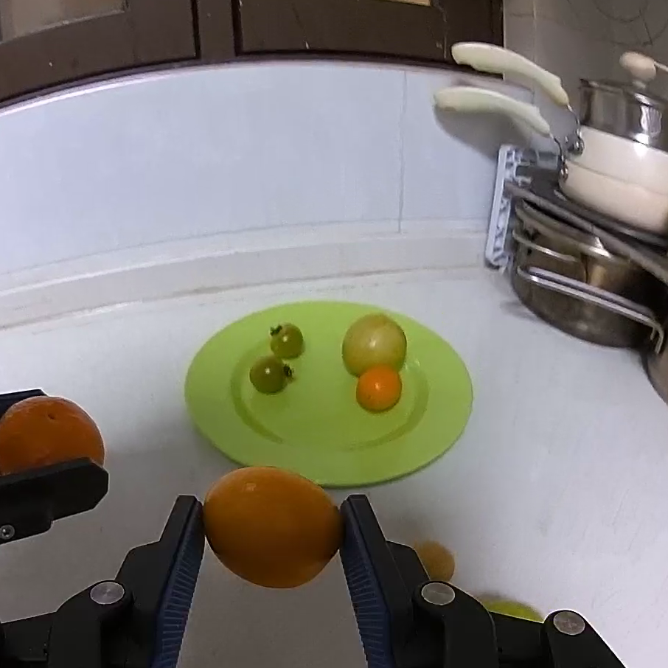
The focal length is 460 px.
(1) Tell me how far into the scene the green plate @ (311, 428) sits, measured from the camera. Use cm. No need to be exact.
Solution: 32 cm
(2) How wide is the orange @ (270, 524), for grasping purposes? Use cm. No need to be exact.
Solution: 3 cm
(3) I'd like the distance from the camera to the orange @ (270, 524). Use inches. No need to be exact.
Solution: 4 in
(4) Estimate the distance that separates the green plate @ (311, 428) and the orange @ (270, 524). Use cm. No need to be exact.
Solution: 22 cm
